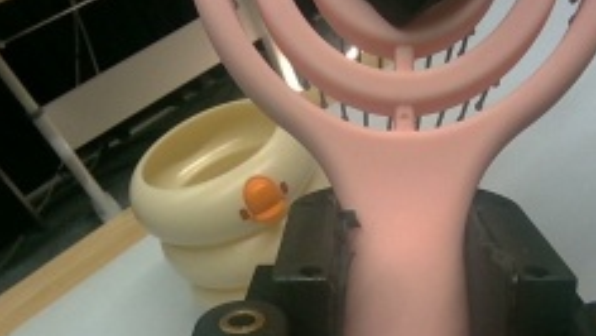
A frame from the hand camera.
The camera depth at the duck-faced bowl at pixel (220, 198) is 10.2 inches.
The distance of pixel (435, 223) from the duck-faced bowl at pixel (220, 198) is about 7.3 inches.
The actual distance between pixel (162, 203) and pixel (71, 152) is close to 59.4 inches.
